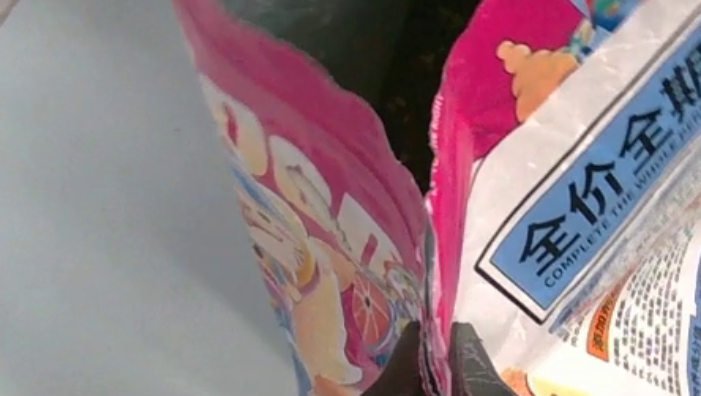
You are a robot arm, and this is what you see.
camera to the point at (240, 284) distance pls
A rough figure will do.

46 cm.

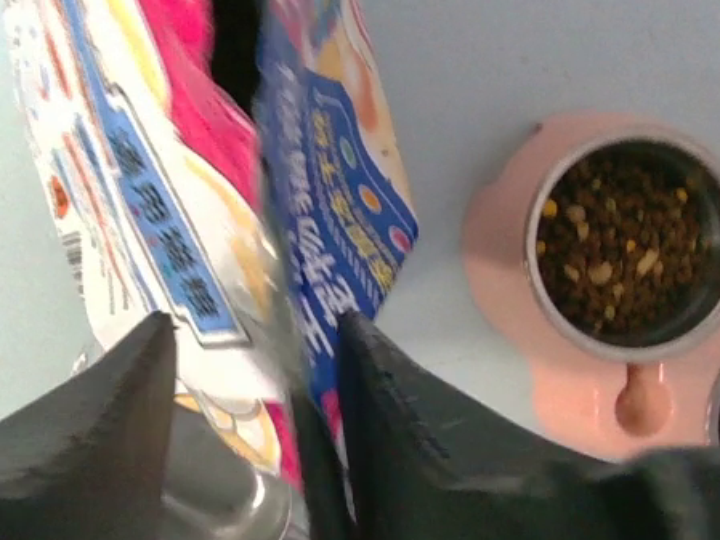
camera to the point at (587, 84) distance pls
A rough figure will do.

46 cm.

